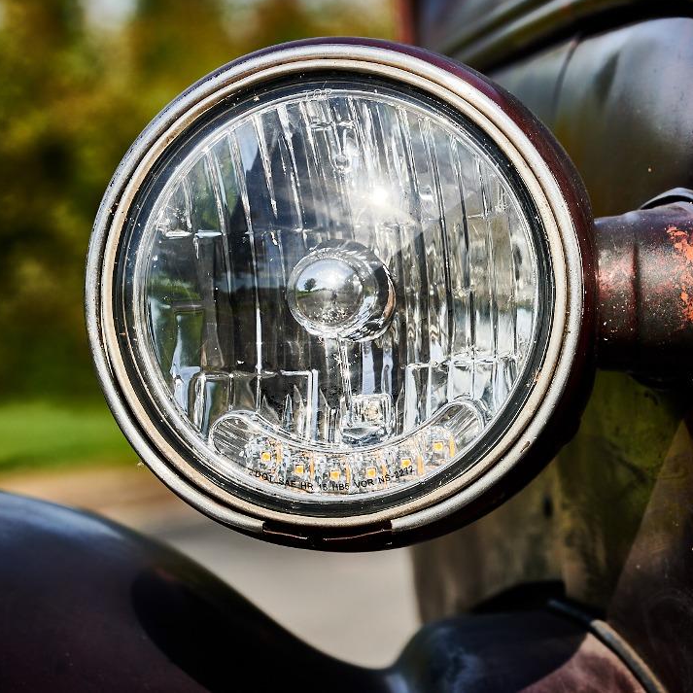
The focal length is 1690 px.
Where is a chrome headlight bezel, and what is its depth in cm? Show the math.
Position in the image: (548, 222)
Endpoints: (122, 427), (567, 162)
Apparent size = sqrt((567 - 122)^2 + (427 - 162)^2) = 518 px
Actual size ≈ 20.9 cm
Depth = focal length * actual size / apparent size = 1690 * 20.9 / 518 = 68.2 cm
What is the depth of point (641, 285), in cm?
70.9
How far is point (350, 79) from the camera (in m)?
0.698
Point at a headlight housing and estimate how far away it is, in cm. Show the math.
Position in the image: (340, 294)
Endpoints: (113, 409), (571, 171)
Apparent size = sqrt((571 - 113)^2 + (409 - 171)^2) = 516 px
Actual size ≈ 21.3 cm
Depth = focal length * actual size / apparent size = 1690 * 21.3 / 516 = 69.8 cm
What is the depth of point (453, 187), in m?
0.702
